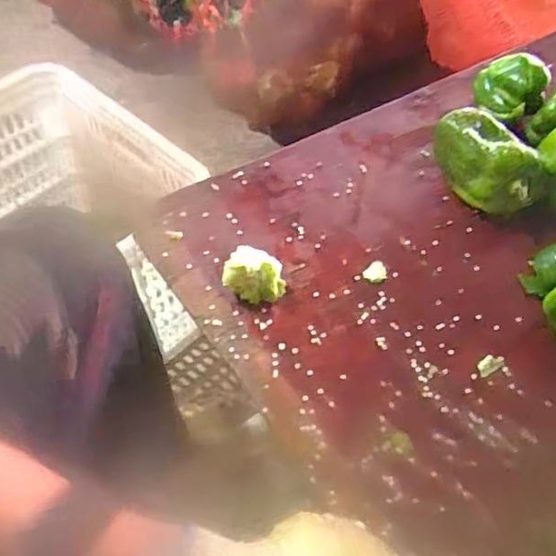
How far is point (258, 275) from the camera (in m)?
0.517
